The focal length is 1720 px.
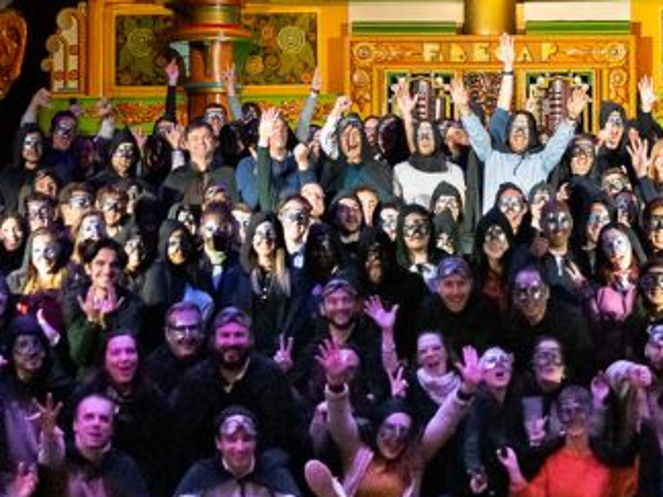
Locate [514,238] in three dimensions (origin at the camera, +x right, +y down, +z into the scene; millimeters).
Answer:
(787, -45, 7368)

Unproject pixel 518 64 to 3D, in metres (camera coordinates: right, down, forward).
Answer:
(1.37, -1.35, 12.56)

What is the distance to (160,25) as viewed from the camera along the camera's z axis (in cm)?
1314

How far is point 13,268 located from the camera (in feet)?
26.1

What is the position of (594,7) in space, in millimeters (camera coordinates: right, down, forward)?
(1942, -1786, 12670)

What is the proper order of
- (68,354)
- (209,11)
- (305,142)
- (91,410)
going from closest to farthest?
1. (91,410)
2. (68,354)
3. (305,142)
4. (209,11)

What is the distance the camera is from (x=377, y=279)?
7.12 meters

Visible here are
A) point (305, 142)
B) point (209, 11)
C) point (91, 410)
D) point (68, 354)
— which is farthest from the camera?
point (209, 11)

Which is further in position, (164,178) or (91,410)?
(164,178)

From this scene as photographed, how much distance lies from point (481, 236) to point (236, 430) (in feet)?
6.51

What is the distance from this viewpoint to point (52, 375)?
6.60m

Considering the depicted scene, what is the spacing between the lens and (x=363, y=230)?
770 cm

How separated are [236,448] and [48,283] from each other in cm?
192

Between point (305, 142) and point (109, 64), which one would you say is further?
point (109, 64)

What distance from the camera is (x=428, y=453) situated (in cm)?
607

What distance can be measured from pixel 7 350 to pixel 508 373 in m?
1.86

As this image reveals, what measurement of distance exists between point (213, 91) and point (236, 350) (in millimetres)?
6531

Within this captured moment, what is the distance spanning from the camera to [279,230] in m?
7.29

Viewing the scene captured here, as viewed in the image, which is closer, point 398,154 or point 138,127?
point 398,154

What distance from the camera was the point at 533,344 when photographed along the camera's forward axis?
6.55m

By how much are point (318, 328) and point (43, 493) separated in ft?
4.81

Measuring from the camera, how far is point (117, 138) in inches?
366

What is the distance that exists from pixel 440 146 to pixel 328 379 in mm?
3158
